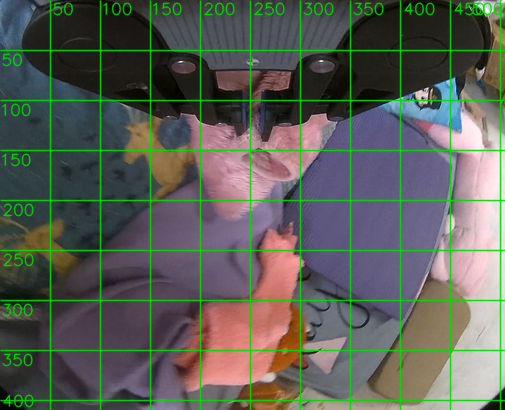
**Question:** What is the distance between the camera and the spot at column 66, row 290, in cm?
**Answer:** 14.0

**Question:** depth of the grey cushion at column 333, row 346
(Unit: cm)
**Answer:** 43.8

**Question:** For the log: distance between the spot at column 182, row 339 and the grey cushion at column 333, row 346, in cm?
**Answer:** 44.3

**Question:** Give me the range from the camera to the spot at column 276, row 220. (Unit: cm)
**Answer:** 39.3

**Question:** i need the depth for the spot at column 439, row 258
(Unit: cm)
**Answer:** 48.8

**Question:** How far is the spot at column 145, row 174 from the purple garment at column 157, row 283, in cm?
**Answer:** 9.9

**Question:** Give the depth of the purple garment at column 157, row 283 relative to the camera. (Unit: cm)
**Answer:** 19.1

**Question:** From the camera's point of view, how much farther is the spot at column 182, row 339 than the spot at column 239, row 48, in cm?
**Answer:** 11.2

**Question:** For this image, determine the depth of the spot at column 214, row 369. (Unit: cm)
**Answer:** 17.7

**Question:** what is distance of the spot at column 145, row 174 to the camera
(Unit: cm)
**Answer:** 18.3

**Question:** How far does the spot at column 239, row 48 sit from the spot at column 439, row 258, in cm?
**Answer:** 72.3

